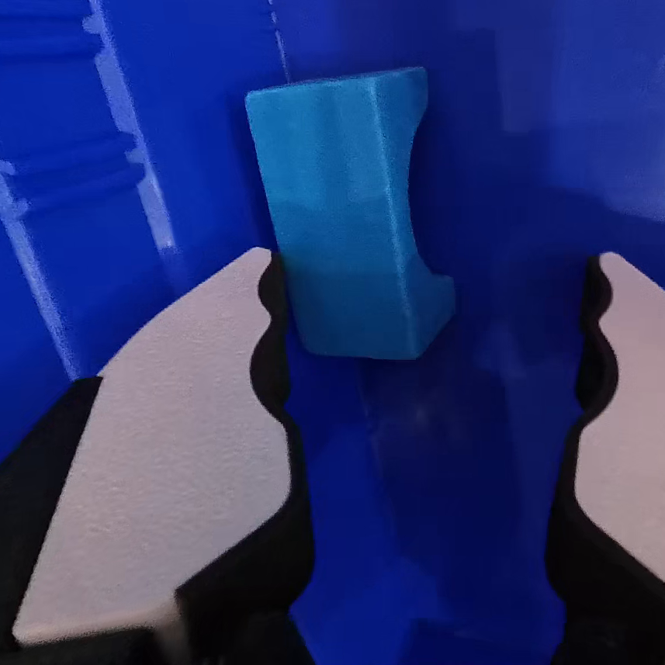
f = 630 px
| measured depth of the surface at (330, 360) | 18 centimetres |
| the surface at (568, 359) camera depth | 15 centimetres |
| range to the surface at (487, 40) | 13 centimetres |
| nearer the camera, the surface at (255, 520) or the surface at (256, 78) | The surface at (255, 520) |
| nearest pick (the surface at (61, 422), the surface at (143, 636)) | The surface at (143, 636) |
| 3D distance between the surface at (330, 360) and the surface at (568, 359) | 6 centimetres |
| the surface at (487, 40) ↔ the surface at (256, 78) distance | 5 centimetres |
